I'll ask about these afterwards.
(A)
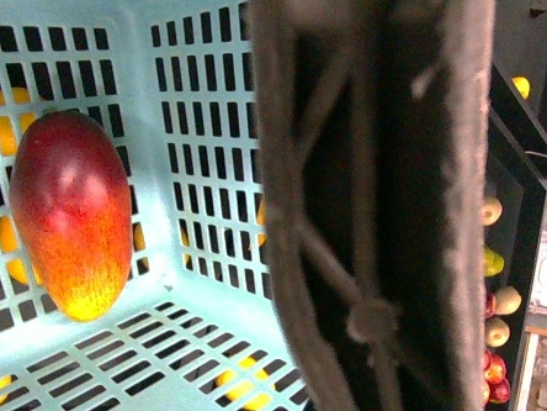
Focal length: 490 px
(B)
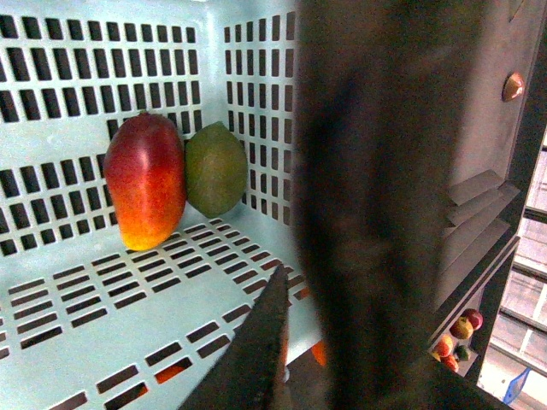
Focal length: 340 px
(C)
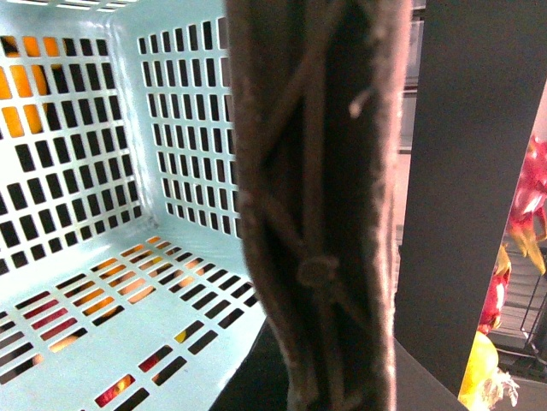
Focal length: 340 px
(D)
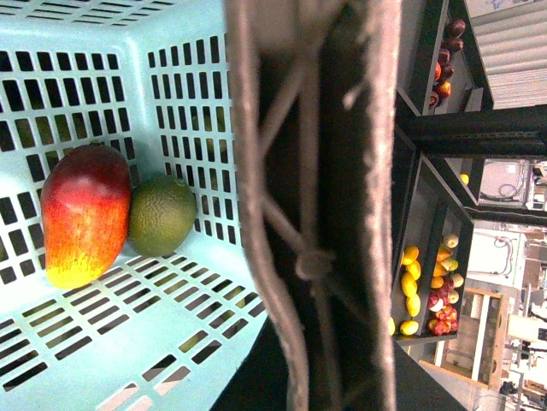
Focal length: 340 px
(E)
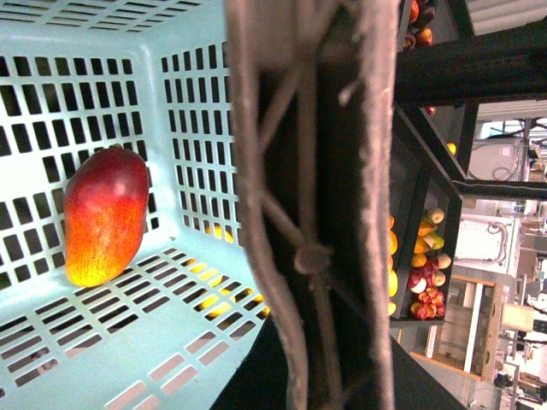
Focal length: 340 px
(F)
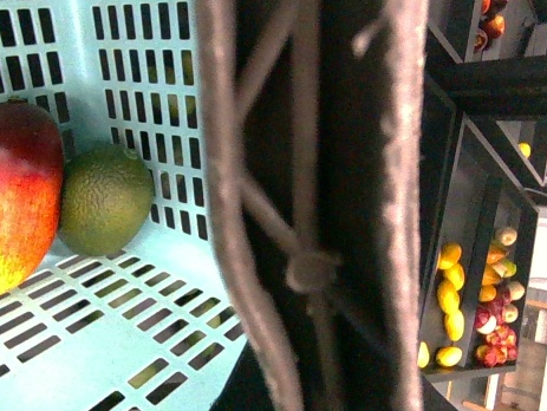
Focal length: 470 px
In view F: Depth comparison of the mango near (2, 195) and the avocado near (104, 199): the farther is the avocado.
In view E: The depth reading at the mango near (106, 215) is 251 millimeters.
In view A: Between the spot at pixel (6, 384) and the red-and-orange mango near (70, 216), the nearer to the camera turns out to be the red-and-orange mango near (70, 216).
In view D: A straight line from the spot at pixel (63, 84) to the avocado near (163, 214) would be 124 millimeters long.
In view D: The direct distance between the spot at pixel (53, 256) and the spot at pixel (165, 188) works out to 95 millimeters.
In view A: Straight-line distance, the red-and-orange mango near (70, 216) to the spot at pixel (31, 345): 105 millimeters.
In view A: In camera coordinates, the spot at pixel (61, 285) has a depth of 280 millimeters.
